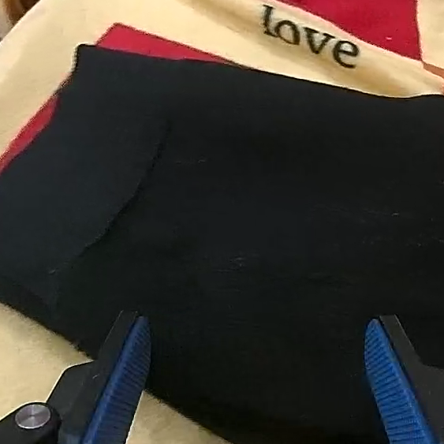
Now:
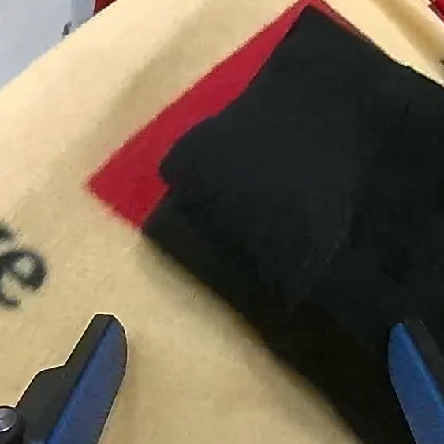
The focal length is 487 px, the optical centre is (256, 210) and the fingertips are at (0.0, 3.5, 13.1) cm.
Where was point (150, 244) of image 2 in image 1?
out of view
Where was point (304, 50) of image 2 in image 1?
[76, 91]
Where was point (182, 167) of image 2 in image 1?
out of view
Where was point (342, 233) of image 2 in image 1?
[80, 249]
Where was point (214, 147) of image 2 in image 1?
out of view
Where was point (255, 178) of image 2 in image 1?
[22, 219]
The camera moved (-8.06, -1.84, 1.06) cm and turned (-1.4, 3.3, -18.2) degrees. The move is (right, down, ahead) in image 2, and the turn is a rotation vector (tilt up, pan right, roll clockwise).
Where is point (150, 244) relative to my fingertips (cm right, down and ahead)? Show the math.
Same point in image 1: out of view, so can't triangulate
Depth by eye: about 13.6 cm
Right of the camera = (x - centre x) * depth / focal length = (150 - 256) * 13.6 / 487 = -3.0 cm
Down from the camera = (y - centre y) * depth / focal length = (244 - 210) * 13.6 / 487 = 0.9 cm
From the fingertips = (right, down, depth) - fingertips = (-3.0, 0.9, 13.6) - (0.0, 3.5, 13.1) = (-3.0, -2.6, 0.5) cm
Would closing now pinch that exact spot? no
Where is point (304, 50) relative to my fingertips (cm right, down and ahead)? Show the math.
Same point in image 1: (76, 91)
Lens distortion: large, but it has little effect on this depth
With the camera's turn undone = (76, 91) rotated by (1.4, -3.3, 18.2) degrees = (92, 19)
Parallax in x = 92 - 304 = -212 px
Pixels from centre = 92 - 256 = -164 px
Depth = (focal length * move right - pixels from centre * move ahead) / parallax = (487 * (-8.06) - (-164) * 1.06) / (-212) = (-3925.22 - (-173.84)) / (-212) = -3751.38 / (-212) = 17.7 cm
Right of the camera: about 1.8 cm
Down from the camera: about -6.0 cm
From the fingertips = (right, down, depth) - fingertips = (1.8, -6.0, 17.7) - (0.0, 3.5, 13.1) = (1.8, -9.5, 4.6) cm
Would closing now pinch that exact spot? no
